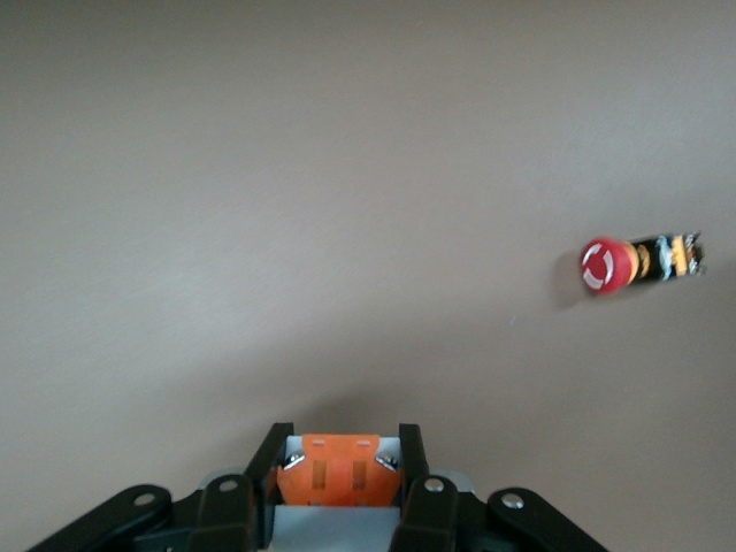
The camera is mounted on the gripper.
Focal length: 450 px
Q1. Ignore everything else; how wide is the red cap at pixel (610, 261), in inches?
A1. Around 1.4 in, I'd say.

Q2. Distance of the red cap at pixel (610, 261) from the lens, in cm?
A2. It's about 29.2 cm away.

